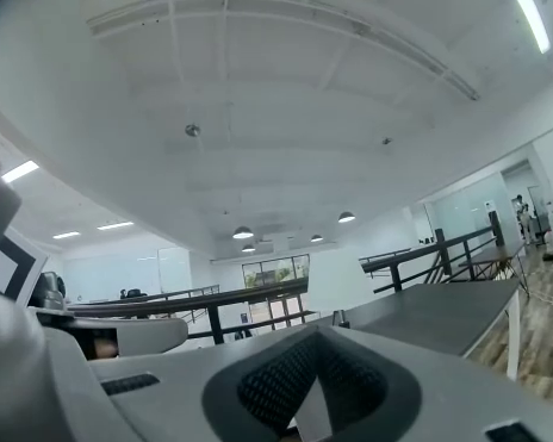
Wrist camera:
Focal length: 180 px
Say the depth of the table at (443, 313).
A) 0.8 metres B) 2.0 metres C) 0.5 metres D) 1.3 metres
C
Point (305, 95) — depth?
A) 1.2 metres B) 2.6 metres
B
What's the depth to point (227, 174)?
A) 2.8 metres B) 4.3 metres
B
Can you tell how far point (445, 95) is from the camera?
A) 2.1 metres B) 1.0 metres
A
Roughly how far is point (305, 95) from the table at (443, 313) in the actual scene?
A) 1.6 metres B) 3.2 metres C) 0.8 metres
B
What depth would a depth sensor at the camera report for point (309, 167)?
A) 8.2 metres B) 1.3 metres C) 2.4 metres D) 4.5 metres
D
What's the 3D distance point (377, 76) to point (309, 167)?
A) 5.3 metres B) 2.6 metres C) 1.8 metres D) 3.7 metres
B
Depth check: which is nearer the camera, point (403, 125) or point (385, 70)?
A) point (385, 70) B) point (403, 125)
A
